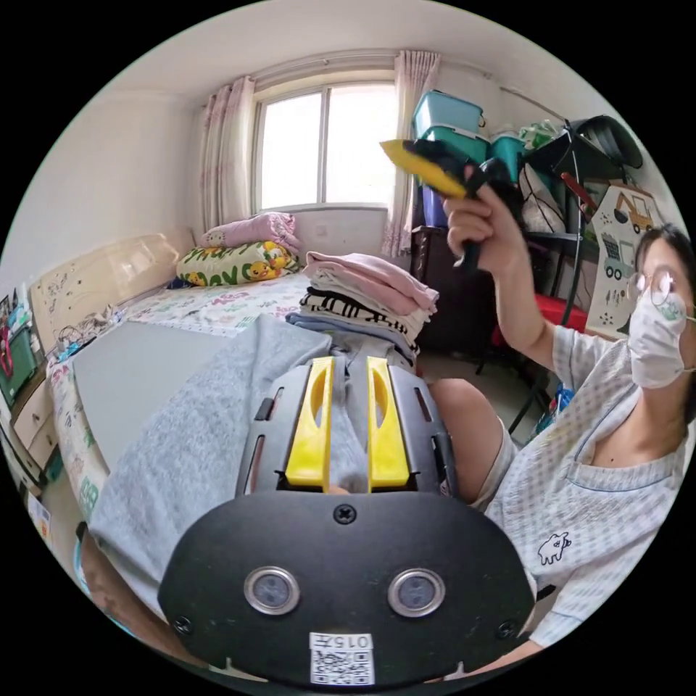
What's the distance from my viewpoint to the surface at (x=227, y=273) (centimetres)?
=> 129.5 centimetres
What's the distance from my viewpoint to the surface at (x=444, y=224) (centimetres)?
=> 98.1 centimetres
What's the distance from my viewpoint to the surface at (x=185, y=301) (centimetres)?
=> 101.7 centimetres
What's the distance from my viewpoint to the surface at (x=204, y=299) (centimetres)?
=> 101.6 centimetres
